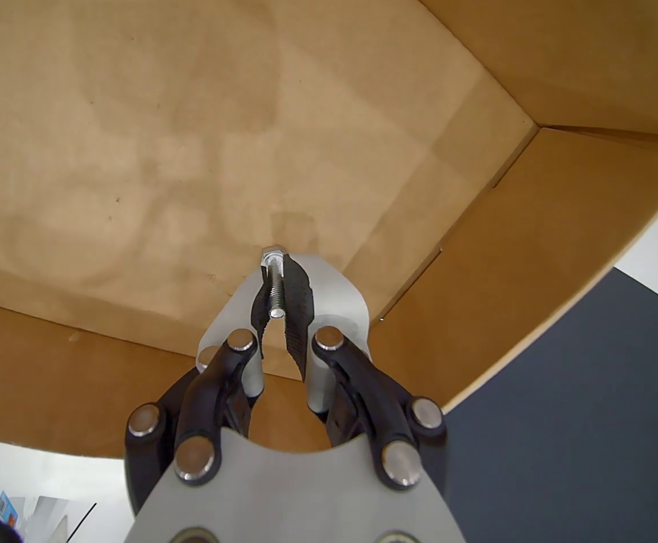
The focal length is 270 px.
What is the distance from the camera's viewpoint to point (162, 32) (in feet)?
0.269

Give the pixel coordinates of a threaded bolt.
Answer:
(276, 278)

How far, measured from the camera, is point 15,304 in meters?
0.117

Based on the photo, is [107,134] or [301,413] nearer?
[107,134]

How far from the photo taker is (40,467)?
20.4cm

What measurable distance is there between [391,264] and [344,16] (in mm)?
110

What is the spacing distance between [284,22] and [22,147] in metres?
0.109

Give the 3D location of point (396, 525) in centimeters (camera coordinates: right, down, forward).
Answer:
(1.3, 4.7, 4.9)

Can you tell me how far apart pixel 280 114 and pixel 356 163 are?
37 millimetres

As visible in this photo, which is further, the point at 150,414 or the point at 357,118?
the point at 357,118

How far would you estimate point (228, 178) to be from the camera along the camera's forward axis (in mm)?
112

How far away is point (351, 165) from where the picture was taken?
0.122 meters

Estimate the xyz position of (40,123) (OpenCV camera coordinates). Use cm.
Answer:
(-10.7, -5.5, 8.5)

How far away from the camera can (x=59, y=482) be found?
0.728ft

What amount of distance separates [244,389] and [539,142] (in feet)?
0.537

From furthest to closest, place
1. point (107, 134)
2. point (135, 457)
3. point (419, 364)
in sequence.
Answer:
point (419, 364), point (107, 134), point (135, 457)

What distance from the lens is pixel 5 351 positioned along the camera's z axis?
4.06 inches

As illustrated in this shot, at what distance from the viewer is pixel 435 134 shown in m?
0.123
